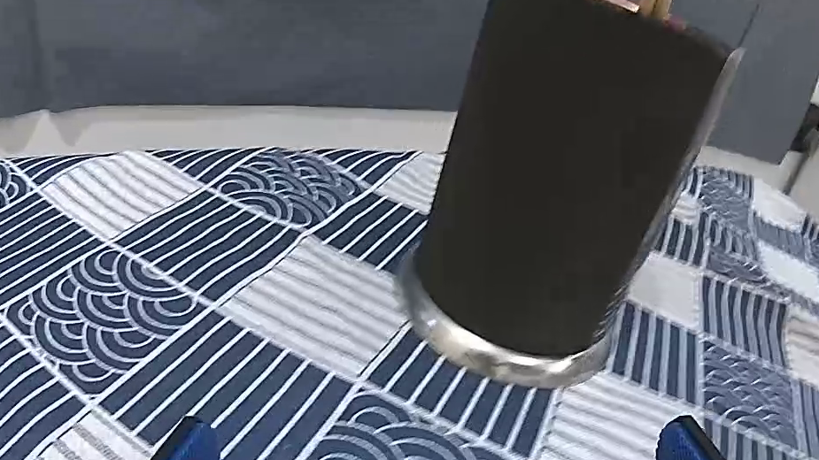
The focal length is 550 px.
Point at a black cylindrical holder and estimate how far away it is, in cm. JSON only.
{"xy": [586, 114], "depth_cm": 17.4}
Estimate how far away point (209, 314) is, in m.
0.220
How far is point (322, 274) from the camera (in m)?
0.262
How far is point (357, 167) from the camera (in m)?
0.352
